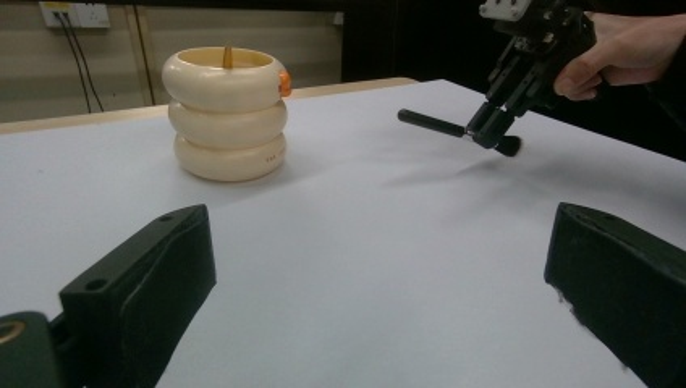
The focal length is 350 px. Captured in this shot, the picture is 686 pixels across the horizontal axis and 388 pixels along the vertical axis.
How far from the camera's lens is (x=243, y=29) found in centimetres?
153.7

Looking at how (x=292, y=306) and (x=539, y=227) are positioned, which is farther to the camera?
(x=539, y=227)

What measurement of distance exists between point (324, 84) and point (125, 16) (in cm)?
101.6

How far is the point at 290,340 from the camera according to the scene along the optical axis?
0.628 feet

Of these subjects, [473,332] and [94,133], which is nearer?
[473,332]

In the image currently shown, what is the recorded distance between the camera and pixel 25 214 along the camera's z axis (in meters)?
0.25

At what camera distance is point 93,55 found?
1.20 m

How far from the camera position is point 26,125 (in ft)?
1.35

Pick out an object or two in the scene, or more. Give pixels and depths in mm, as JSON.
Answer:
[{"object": "holder", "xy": [227, 113], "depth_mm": 280}, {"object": "brush", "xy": [453, 126], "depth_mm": 353}]

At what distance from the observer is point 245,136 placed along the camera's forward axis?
0.962ft

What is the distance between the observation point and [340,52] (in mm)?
1965

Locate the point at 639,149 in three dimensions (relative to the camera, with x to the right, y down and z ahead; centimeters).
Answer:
(41.8, -6.3, 49.0)

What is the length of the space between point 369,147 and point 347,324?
24.3 cm

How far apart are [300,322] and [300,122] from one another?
302mm

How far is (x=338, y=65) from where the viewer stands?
200.5cm

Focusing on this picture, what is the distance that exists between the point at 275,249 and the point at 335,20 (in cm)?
184.4

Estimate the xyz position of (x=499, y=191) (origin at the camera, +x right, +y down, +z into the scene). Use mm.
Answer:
(158, -3, 355)
